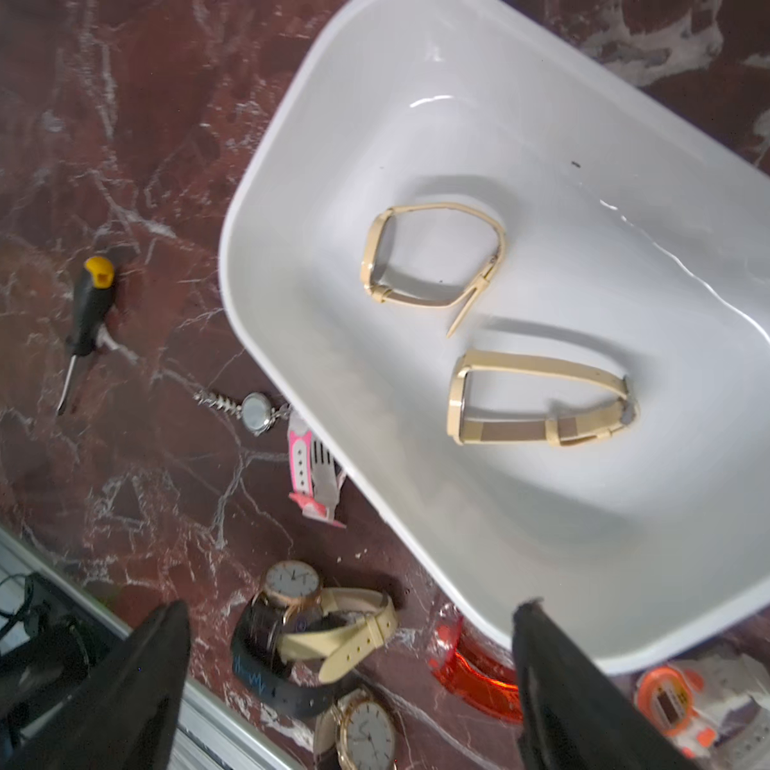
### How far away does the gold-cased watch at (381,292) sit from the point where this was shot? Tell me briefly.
In this image, the depth of the gold-cased watch at (381,292) is roughly 227 mm.

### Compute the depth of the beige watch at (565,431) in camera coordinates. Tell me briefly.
From the viewpoint of this photo, the beige watch at (565,431) is 200 mm away.

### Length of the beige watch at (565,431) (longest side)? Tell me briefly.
The physical length of the beige watch at (565,431) comes to roughly 78 mm.

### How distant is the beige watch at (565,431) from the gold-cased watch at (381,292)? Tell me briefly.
The distance from the gold-cased watch at (381,292) to the beige watch at (565,431) is 108 mm.

